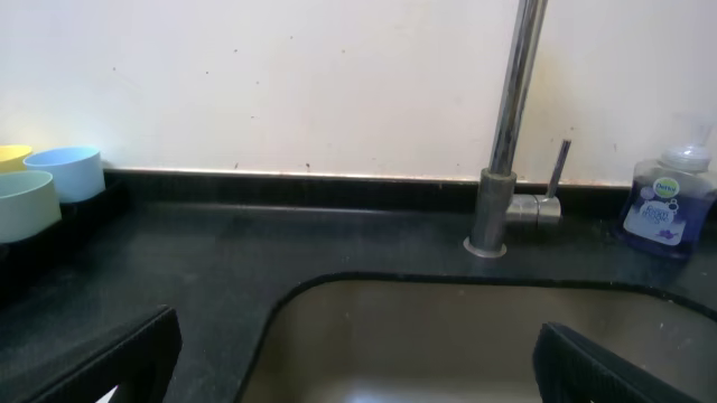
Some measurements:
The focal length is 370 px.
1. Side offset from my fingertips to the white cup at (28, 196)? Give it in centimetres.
Laterally, the white cup at (28, 196) lies away from the gripper tips by 33.2 cm to the left.
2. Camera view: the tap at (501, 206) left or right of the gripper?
With respect to the fingers, the tap at (501, 206) is located on the right.
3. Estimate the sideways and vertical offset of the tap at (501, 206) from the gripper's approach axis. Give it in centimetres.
The alignment correction needed for the tap at (501, 206) in the gripper frame is 14.8 cm to the right and 11.0 cm down.
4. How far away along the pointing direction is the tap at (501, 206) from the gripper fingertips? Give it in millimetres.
Along where the gripper points, the separation between its tips and the tap at (501, 206) is 276 mm.
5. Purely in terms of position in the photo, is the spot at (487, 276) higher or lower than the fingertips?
The spot at (487, 276) is higher in the photo.
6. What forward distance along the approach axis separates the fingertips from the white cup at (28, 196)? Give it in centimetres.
Looking down the gripper's axis, the fingertips are behind the white cup at (28, 196) by 24.8 cm.
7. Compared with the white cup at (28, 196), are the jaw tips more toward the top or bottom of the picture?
The jaw tips are nearer the bottom of the picture than the white cup at (28, 196).
